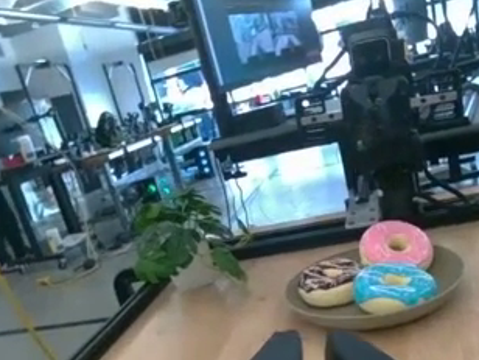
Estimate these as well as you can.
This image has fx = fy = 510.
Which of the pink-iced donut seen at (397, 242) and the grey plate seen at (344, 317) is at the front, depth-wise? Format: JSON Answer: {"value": "grey plate"}
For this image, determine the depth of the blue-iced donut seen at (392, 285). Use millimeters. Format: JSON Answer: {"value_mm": 505}
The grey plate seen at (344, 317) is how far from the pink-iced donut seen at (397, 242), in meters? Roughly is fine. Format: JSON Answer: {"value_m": 0.14}
